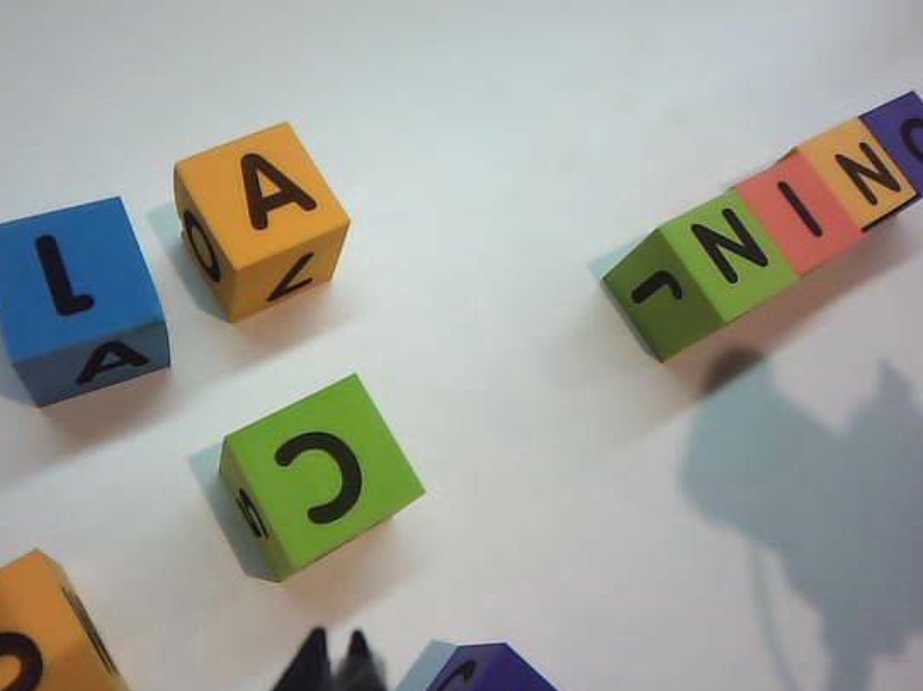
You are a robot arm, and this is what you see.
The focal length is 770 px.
<question>From this photo, how wide is the green cube at (711, 264)?</question>
<answer>4.9 cm</answer>
<question>From where this photo was taken, how far away is the yellow-orange cube at (266, 223)?</question>
<answer>28.8 cm</answer>
